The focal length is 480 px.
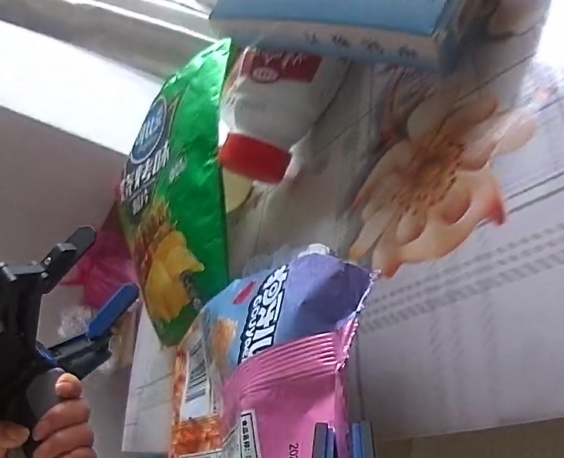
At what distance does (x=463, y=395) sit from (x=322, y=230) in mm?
123

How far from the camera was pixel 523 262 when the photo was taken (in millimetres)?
124

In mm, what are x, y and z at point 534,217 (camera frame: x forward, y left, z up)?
(127, -73, 6)

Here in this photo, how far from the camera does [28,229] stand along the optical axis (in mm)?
1530

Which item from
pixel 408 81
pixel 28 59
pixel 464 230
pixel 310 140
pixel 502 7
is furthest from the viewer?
pixel 28 59

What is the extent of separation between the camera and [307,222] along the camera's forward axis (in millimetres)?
252

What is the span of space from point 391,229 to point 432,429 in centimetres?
8.3

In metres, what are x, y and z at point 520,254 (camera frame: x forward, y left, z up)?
(0.126, -0.069, -0.005)

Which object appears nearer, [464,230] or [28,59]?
[464,230]

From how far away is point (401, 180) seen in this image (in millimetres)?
193

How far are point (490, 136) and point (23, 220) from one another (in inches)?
65.75

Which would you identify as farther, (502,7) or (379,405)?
(502,7)

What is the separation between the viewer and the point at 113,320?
42.6cm

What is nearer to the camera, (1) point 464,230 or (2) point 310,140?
(1) point 464,230

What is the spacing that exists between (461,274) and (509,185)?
3.3 centimetres

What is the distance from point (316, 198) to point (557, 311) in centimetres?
15.9

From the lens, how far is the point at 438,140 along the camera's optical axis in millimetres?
182

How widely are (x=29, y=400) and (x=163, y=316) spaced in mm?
134

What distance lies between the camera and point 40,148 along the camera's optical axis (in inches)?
48.11

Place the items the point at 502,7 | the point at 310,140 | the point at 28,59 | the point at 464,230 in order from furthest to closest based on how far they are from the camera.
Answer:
the point at 28,59 > the point at 310,140 > the point at 502,7 > the point at 464,230

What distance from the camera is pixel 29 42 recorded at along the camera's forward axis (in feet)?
3.996

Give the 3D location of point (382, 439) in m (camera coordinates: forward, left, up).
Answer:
(0.149, -0.034, -0.072)

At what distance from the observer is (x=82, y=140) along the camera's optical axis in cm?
120.6
